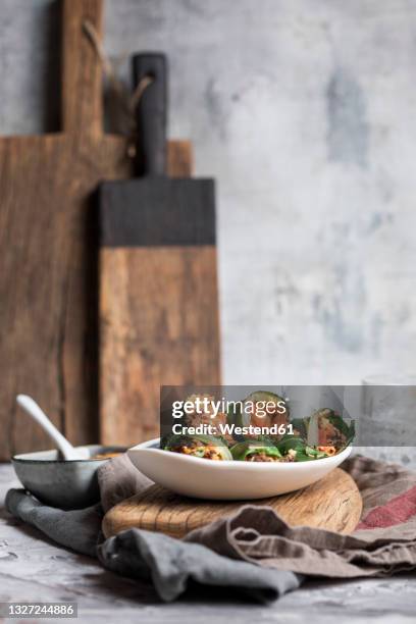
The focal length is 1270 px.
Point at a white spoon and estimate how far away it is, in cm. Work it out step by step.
Position in the image: (51, 429)
Edge pixels: (17, 395), (81, 459)
Span in the image = √((81 - 17)² + (459 - 395)²) = 91 px
Real span ≈ 9.2 cm
Depth = focal length × real span / span in the image = 1270 × 9.2 / 91 = 128.4 cm
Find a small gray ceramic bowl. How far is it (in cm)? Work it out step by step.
Position in the image: (62, 476)
Edge pixels: (17, 476), (122, 452)
Span in the image = √((122 - 17)² + (476 - 452)²) = 108 px
Real span ≈ 10.2 cm
Depth = focal length × real span / span in the image = 1270 × 10.2 / 108 = 119.9 cm
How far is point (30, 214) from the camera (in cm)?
181.5
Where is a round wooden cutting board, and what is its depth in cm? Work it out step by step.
Position in the image: (198, 513)
Edge pixels: (104, 517), (361, 501)
Span in the image = √((361 - 104)² + (517 - 501)²) = 257 px
Real span ≈ 21.9 cm
Depth = focal length × real span / span in the image = 1270 × 21.9 / 257 = 108.2 cm
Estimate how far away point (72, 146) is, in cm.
181.7
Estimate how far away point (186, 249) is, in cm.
180.6
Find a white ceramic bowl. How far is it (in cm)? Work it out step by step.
Position in the image: (227, 473)
Edge pixels: (136, 467), (335, 467)
Span in the image = 335 - 136 = 199 px
Real span ≈ 16.7 cm
Depth = focal length × real span / span in the image = 1270 × 16.7 / 199 = 106.6 cm
